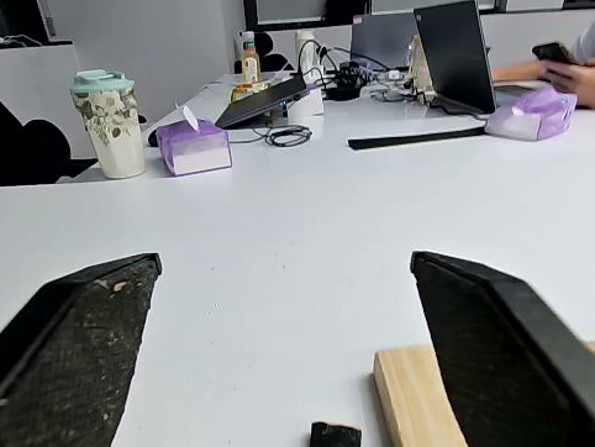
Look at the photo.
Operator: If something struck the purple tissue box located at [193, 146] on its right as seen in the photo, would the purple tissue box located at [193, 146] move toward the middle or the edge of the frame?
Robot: the edge
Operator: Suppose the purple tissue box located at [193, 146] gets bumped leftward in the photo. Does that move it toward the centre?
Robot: no
